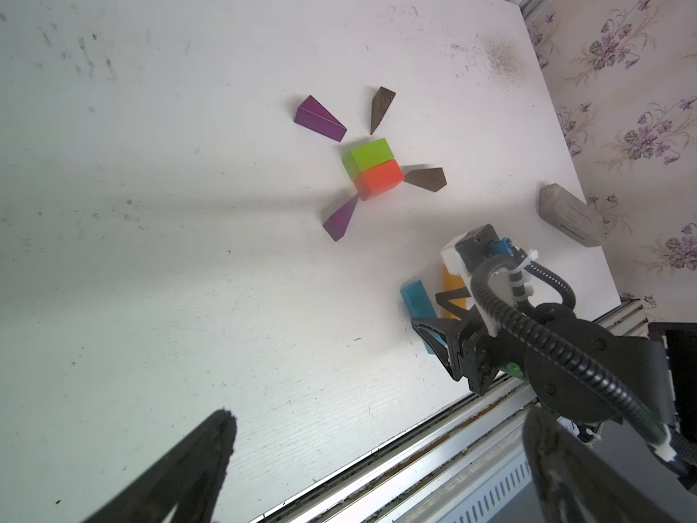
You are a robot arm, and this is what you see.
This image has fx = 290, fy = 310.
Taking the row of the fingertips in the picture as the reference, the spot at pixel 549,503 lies below it.
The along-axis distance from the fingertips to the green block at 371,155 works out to 0.339 m.
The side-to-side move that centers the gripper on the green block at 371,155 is 0.010 m left.
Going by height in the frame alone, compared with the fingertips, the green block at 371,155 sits higher.
